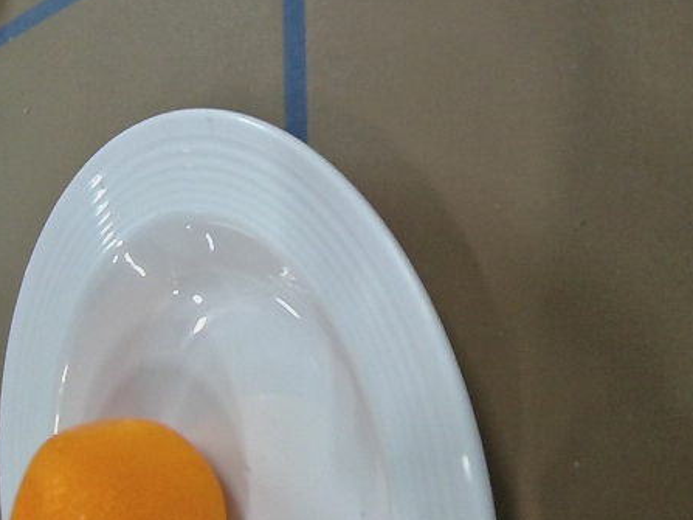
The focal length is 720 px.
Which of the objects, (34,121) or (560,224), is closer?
(560,224)

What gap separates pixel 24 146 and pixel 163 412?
181mm

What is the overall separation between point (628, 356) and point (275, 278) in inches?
3.88

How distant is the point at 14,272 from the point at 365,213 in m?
0.267

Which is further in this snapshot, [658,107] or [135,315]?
[135,315]

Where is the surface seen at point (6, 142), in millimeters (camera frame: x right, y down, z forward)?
(-177, -62, 374)

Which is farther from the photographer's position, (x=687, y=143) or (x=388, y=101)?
(x=388, y=101)

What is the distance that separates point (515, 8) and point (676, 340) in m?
0.088

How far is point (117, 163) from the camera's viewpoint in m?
0.234

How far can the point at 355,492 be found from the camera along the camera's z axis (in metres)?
0.197

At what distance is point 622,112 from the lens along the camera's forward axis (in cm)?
15.7

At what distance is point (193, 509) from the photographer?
21.2 centimetres

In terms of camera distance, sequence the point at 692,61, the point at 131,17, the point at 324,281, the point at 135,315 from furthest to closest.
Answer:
the point at 131,17 → the point at 135,315 → the point at 324,281 → the point at 692,61

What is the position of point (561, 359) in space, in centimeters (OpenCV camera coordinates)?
(5.0, 2.3, 16.6)

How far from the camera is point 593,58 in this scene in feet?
0.532

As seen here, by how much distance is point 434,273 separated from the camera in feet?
0.627

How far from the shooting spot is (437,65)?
191 mm

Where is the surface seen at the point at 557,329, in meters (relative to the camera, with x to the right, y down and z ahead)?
(0.049, 0.016, 0.167)

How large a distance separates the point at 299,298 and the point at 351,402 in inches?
1.28

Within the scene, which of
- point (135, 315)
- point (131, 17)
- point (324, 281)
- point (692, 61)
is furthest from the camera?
point (131, 17)

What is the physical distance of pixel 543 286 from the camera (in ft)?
0.557

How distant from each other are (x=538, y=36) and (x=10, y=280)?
30.1cm

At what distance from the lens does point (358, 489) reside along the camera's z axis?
0.196 m
